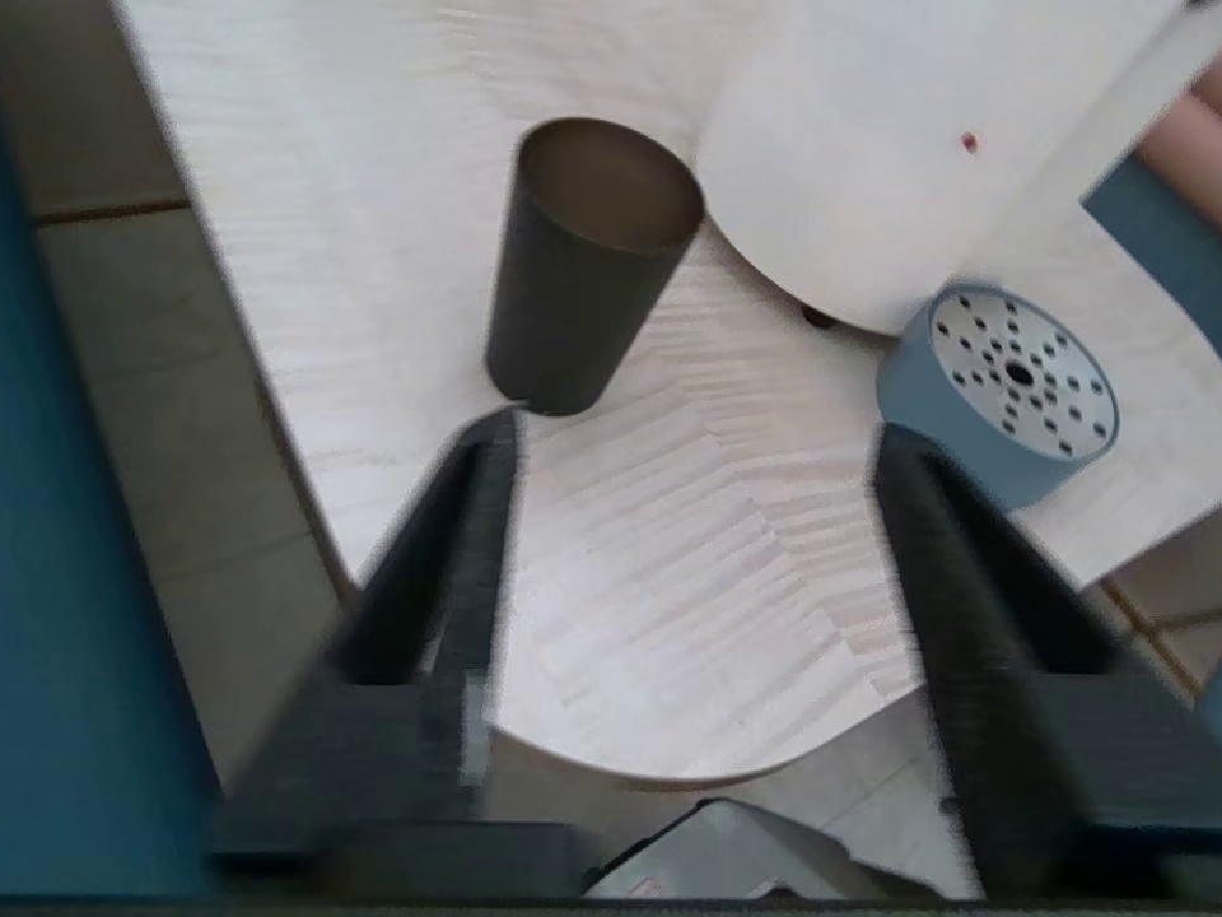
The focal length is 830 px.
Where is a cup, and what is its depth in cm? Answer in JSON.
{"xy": [605, 205], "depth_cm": 35.4}
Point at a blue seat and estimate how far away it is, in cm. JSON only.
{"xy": [12, 768], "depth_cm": 48.9}
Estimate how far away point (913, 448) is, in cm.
12.0
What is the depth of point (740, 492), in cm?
40.2
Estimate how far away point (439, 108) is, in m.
0.501
